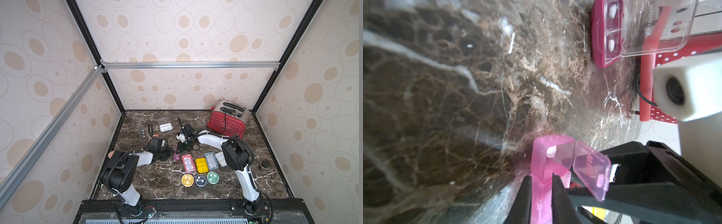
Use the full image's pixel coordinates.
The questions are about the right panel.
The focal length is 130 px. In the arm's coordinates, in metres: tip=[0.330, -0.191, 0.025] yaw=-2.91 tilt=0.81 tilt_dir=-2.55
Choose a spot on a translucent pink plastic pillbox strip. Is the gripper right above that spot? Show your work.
Translucent pink plastic pillbox strip: at (543, 154)
Going straight down, the gripper lands at: (540, 183)
Error right in the picture ≈ 0.003 m
Error up in the picture ≈ 0.020 m
Picture right, in the arm's axes = (cos(yaw), sin(yaw)) = (cos(-2.91), sin(-2.91)) = (-0.973, -0.230)
Picture up, in the arm's axes = (-sin(yaw), cos(yaw)) = (0.230, -0.973)
Move = error right * picture right + error up * picture up = 0.003 * (-0.973, -0.230) + 0.020 * (0.230, -0.973) = (0.002, -0.020) m
Target = tip + move = (0.330, -0.191) + (0.002, -0.020) = (0.332, -0.211) m
Length of the move = sqrt(0.002^2 + (-0.020)^2) = 0.02010 m
Lined up (within 0.02 m)? 0.02010 >= 0.02, so no
